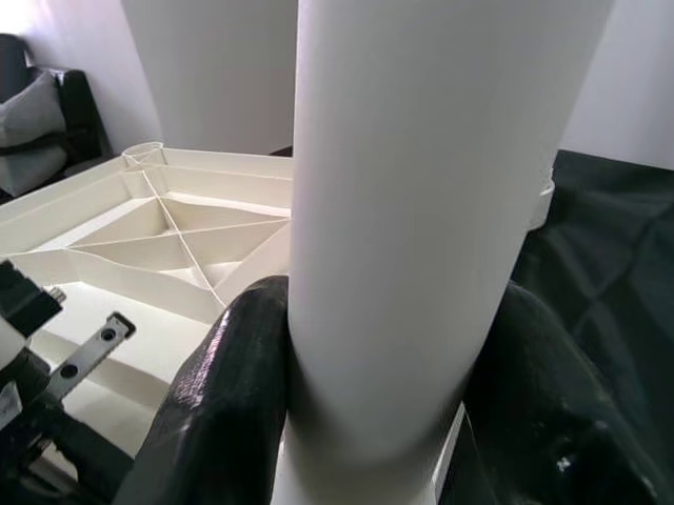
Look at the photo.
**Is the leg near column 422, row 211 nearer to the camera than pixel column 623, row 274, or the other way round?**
The leg near column 422, row 211.

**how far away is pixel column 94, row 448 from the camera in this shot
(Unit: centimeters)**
16.9 cm.

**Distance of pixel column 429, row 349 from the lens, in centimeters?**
6.1 cm.

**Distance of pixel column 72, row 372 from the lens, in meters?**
0.165 m.

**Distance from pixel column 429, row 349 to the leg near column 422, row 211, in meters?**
0.021 m.

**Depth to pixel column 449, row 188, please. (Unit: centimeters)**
5.3 cm.

